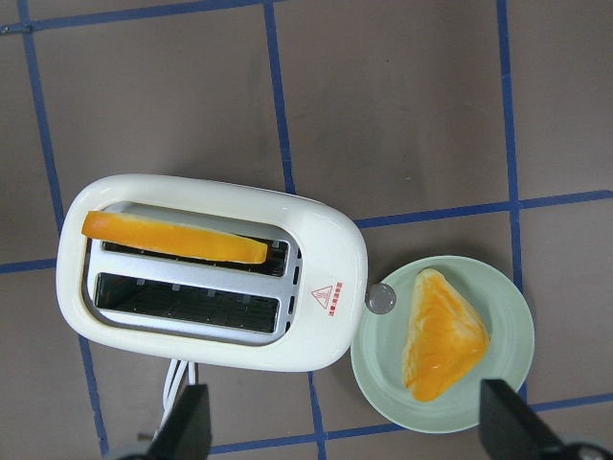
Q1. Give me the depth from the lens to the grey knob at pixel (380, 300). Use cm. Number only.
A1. 34.3

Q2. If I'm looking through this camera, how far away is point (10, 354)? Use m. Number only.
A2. 0.486

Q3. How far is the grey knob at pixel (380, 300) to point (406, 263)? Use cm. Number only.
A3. 15.5

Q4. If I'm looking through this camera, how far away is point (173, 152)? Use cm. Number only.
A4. 46.3

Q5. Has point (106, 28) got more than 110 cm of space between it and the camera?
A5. no

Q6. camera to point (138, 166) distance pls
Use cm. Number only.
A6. 46.3

